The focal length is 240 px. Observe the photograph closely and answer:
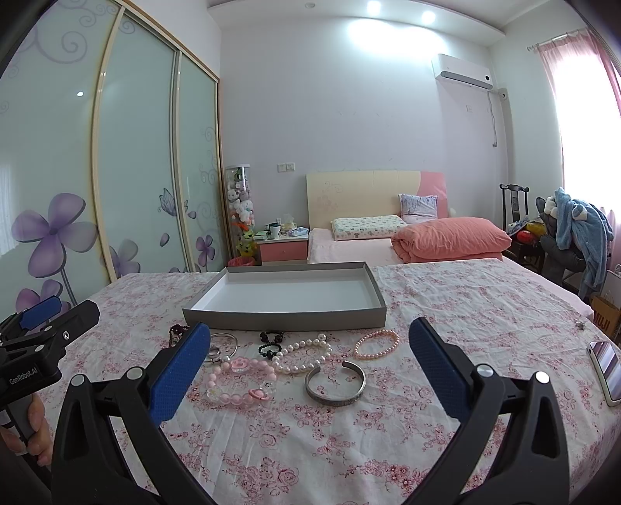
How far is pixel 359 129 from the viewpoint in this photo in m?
2.146

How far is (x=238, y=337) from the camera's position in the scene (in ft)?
1.091

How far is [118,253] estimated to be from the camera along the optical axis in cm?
94.2

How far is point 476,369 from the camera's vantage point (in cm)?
6.1

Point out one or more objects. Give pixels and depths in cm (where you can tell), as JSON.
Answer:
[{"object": "empty tray", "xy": [285, 316], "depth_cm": 33.3}, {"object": "pearl bracelet", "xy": [303, 355]}, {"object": "silver cuff", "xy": [335, 384], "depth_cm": 23.6}]

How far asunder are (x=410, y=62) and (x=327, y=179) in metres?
1.742

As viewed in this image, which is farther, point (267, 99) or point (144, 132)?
point (267, 99)

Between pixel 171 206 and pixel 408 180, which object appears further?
pixel 408 180

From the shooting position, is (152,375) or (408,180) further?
(408,180)

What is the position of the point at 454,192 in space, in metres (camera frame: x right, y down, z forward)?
(1.615, -0.664, 2.274)

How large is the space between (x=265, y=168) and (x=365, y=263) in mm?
2059

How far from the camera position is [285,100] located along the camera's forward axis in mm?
2080

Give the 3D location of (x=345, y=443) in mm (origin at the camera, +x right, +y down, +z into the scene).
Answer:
(31, 169, 160)

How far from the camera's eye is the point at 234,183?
2.162m

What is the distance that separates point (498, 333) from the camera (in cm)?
26.1

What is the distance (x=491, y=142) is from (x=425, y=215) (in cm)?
145.4

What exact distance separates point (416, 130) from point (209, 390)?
2.677 meters

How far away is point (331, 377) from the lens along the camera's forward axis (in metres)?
0.247
